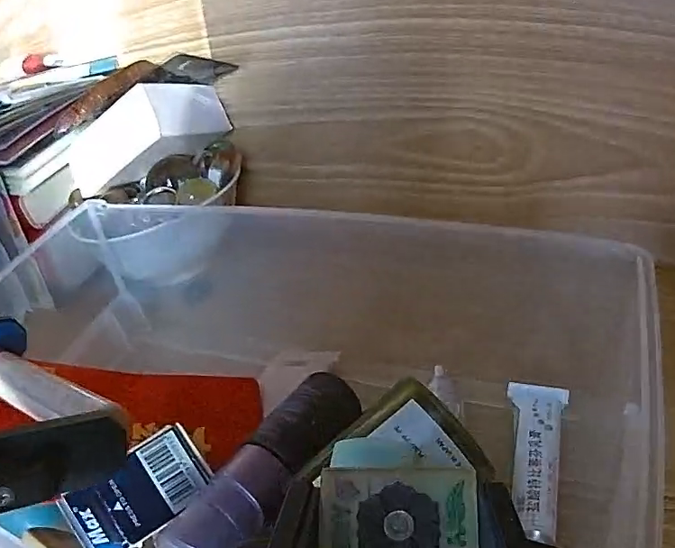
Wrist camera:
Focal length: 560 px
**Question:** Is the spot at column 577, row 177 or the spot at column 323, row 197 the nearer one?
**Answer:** spot at column 577, row 177

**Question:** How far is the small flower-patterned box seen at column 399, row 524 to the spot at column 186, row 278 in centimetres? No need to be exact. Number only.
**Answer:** 19

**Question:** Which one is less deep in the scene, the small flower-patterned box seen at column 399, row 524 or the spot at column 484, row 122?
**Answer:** small flower-patterned box seen at column 399, row 524

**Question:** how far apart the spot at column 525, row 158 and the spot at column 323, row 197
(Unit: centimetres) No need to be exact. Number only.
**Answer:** 13

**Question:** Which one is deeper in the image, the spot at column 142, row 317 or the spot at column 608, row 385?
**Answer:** spot at column 142, row 317

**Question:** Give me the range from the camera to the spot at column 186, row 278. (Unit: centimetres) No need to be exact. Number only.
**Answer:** 27

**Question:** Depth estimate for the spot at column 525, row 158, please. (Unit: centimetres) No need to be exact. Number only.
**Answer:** 29

